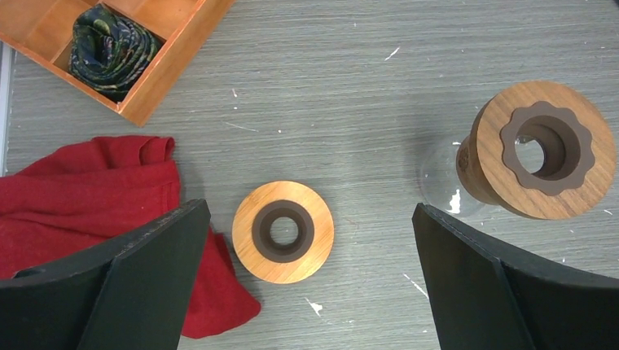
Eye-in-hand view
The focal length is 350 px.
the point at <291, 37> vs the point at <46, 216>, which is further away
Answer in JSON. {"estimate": "point at <291, 37>"}
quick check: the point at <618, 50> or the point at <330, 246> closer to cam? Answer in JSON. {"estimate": "point at <330, 246>"}
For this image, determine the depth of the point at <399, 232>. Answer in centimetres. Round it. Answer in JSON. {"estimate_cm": 37}
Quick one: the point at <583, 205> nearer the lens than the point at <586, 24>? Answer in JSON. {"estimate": true}
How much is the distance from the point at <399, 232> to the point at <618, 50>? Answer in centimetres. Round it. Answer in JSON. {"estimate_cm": 35}
